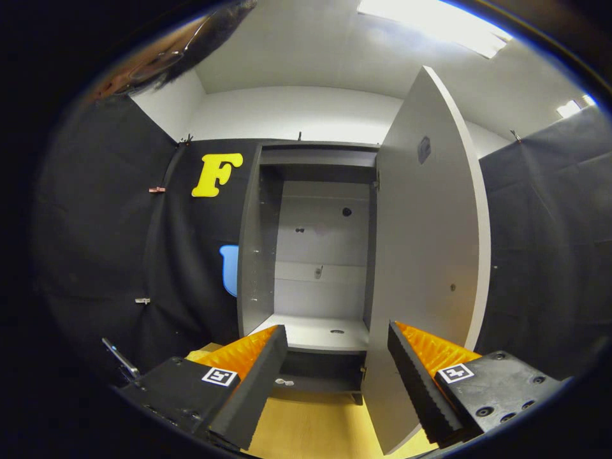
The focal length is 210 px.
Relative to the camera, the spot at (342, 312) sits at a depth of 28.2 inches.
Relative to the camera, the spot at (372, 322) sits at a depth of 16.7 inches.
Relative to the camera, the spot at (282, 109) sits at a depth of 47.9 inches.
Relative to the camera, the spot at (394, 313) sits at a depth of 11.4 inches.
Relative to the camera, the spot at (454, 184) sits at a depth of 6.1 inches.
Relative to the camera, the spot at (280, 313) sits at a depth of 28.7 inches.
